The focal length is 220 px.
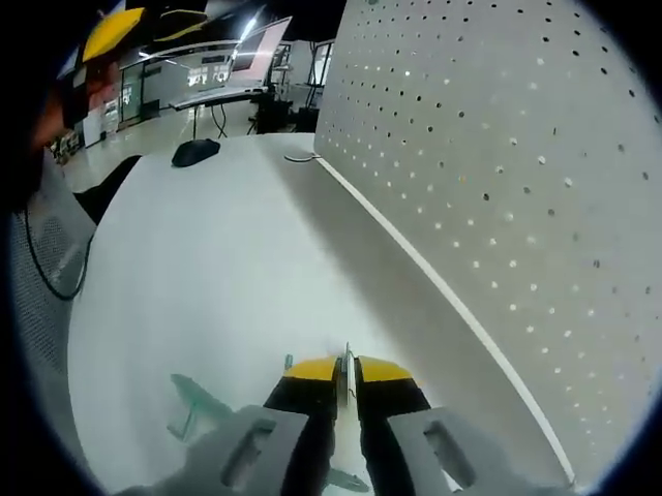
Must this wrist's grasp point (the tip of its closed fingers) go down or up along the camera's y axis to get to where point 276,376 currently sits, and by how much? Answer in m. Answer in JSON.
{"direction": "down", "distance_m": 0.022}

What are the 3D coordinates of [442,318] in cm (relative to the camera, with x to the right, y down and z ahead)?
(8.7, 5.8, 17.7)

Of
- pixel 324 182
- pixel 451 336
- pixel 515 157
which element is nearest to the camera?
pixel 515 157

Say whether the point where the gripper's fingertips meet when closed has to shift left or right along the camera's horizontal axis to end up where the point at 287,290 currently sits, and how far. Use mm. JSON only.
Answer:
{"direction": "left", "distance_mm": 57}

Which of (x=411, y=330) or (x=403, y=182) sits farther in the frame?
(x=403, y=182)

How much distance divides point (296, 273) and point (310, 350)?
0.07 meters

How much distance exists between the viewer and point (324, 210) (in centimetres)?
25.8

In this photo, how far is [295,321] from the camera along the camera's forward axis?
0.493 feet

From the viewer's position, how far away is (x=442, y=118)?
15.3cm

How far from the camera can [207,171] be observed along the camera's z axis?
0.28m

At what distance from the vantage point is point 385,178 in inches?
9.34

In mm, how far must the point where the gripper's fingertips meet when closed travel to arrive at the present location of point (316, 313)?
46

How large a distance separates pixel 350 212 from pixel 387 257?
8.1cm

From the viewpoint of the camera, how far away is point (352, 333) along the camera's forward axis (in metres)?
0.15

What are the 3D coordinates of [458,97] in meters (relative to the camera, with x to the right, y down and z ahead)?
(0.096, -0.132, 0.130)

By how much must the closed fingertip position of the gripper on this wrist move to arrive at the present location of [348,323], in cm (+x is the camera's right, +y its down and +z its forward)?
(-0.9, -0.3, 3.1)

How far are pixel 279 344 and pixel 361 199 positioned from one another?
8.39 inches

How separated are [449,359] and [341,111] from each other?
1.093ft

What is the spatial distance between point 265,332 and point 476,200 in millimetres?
189

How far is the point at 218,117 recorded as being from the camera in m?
2.67

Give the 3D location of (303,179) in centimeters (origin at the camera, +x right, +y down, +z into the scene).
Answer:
(-6.1, -11.1, 30.8)

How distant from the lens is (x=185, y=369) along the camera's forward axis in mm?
101

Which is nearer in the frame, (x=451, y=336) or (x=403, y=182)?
(x=451, y=336)

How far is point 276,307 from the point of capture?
155 mm

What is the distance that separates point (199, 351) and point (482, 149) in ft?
0.83

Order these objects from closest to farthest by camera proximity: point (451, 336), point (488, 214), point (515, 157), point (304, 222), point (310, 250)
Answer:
point (515, 157) → point (488, 214) → point (451, 336) → point (310, 250) → point (304, 222)

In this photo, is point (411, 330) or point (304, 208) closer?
point (411, 330)
